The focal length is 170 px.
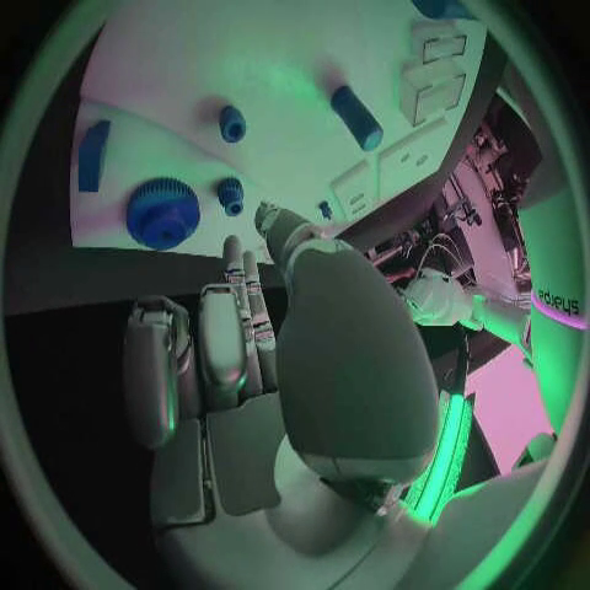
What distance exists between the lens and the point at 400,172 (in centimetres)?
19.2

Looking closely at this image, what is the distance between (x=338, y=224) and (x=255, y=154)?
0.751ft

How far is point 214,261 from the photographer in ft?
0.741

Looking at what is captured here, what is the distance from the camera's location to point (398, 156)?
0.155 metres

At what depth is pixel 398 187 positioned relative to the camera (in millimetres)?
237

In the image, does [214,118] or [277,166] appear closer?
[214,118]

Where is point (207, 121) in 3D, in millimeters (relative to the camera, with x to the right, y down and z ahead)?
(-44, -74, 63)

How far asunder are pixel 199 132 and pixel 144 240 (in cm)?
7.7

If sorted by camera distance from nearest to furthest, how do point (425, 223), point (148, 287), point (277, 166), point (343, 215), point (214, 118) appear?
point (214, 118), point (277, 166), point (148, 287), point (343, 215), point (425, 223)

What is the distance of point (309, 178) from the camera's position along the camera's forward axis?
15.4 cm

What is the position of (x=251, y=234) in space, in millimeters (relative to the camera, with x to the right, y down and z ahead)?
(-50, -62, 204)

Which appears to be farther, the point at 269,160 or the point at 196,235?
the point at 196,235

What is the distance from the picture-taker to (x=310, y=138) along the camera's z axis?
0.342 ft

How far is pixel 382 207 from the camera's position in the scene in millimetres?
299

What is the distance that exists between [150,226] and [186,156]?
0.047m

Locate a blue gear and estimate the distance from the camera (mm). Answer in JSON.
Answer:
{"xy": [162, 213], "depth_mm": 92}

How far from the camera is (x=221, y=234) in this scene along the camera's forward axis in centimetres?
17.9

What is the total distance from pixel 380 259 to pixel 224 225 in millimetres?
1611
